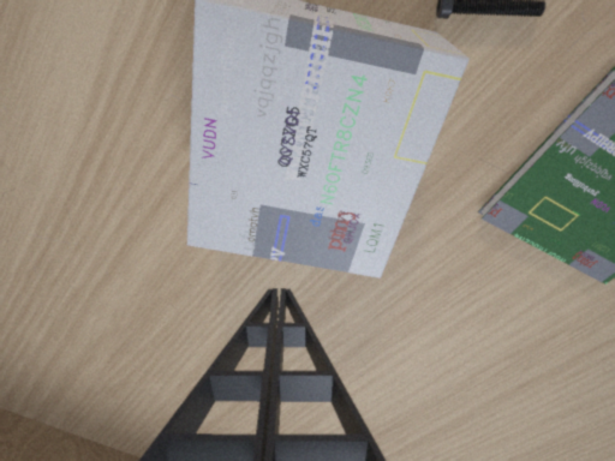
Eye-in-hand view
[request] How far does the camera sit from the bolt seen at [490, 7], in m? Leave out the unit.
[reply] 0.218
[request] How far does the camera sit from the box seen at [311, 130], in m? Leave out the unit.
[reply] 0.201
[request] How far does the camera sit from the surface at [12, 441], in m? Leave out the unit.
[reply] 0.462
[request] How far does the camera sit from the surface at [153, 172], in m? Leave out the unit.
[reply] 0.291
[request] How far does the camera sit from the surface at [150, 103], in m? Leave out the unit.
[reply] 0.262
